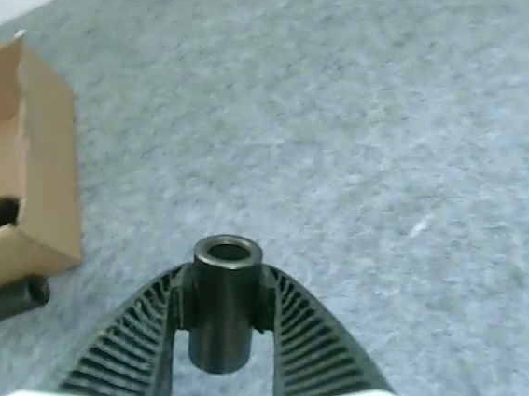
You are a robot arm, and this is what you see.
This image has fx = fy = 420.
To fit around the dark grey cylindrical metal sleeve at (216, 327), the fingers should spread 0.6 inches.
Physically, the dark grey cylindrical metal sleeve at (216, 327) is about 1.5 inches in length.
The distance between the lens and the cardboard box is 12.2 inches.
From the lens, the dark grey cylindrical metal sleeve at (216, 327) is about 4.4 inches away.
